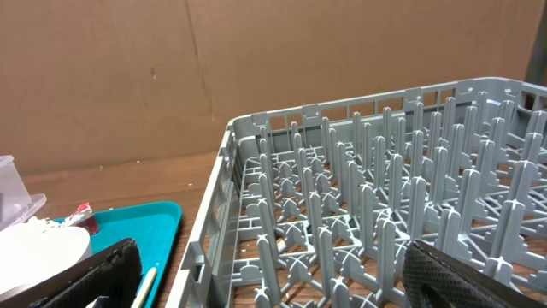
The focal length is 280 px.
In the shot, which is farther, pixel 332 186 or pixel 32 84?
pixel 32 84

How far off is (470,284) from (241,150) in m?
0.450

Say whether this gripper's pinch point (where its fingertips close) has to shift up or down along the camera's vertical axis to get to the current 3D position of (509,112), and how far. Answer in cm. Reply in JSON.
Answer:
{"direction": "up", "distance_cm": 9.6}

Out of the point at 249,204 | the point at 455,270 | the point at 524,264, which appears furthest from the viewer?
the point at 249,204

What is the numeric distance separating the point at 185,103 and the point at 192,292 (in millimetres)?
473

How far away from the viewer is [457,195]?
0.355m

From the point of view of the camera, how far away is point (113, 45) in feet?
1.815

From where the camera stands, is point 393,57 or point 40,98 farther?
point 40,98

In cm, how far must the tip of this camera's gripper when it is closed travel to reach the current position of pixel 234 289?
24.0

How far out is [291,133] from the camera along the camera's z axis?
0.513 metres

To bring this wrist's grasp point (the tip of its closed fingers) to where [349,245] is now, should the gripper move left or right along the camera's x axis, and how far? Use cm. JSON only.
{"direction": "right", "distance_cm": 8.8}

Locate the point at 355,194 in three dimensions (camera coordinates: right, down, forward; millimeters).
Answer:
(104, 52, 344)

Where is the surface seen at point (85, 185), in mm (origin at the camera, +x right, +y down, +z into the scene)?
(-408, 71, 604)

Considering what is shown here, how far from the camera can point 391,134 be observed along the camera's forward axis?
465mm

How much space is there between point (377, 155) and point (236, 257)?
0.744 feet

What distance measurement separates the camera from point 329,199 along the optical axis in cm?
37.5

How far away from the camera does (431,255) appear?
0.081 m

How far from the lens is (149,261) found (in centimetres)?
36.2

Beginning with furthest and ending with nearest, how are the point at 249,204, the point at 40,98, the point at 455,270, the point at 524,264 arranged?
the point at 40,98 → the point at 249,204 → the point at 524,264 → the point at 455,270

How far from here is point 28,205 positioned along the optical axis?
53.6 cm

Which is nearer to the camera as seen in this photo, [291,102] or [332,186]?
[332,186]

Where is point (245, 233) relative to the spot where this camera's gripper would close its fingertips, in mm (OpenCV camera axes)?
(-33, 73, 274)

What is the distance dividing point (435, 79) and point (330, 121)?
243 mm

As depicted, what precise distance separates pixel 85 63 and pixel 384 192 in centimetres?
62.1

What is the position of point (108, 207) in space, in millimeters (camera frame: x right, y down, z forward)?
(-297, 100, 502)

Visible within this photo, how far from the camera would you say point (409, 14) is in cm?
51.7

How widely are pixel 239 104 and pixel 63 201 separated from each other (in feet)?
1.331
